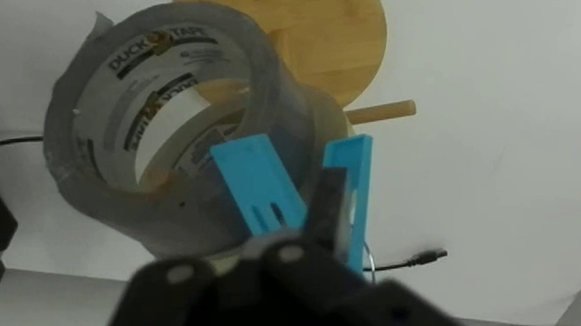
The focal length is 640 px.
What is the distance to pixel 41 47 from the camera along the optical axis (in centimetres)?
50.6

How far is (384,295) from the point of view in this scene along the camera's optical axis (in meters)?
0.097

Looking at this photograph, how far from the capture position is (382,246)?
25.68 inches

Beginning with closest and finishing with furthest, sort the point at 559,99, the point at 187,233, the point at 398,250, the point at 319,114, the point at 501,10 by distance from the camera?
1. the point at 187,233
2. the point at 319,114
3. the point at 501,10
4. the point at 559,99
5. the point at 398,250

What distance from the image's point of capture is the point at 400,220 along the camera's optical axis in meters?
0.628

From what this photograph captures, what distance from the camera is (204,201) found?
23.9 centimetres

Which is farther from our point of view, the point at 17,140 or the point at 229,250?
the point at 17,140

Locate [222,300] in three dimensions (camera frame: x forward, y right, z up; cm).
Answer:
(11.6, -1.1, -2.4)

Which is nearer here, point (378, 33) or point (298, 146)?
point (298, 146)

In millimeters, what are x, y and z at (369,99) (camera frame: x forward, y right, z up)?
(534, 67, 53)

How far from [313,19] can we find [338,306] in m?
0.395

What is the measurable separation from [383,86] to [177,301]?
1.435ft

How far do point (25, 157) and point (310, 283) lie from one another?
516 millimetres

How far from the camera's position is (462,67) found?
513 mm

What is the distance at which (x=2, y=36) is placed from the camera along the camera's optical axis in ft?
1.645

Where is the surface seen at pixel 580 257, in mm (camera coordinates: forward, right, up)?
(669, 317, -105)

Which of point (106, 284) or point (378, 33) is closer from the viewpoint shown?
point (378, 33)

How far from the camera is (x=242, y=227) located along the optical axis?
0.256 metres

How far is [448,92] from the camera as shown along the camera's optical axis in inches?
20.84

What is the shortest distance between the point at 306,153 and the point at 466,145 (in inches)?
13.02

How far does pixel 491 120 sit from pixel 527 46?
0.260 feet

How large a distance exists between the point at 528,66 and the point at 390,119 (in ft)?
0.416

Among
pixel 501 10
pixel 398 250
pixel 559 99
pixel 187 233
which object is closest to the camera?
pixel 187 233
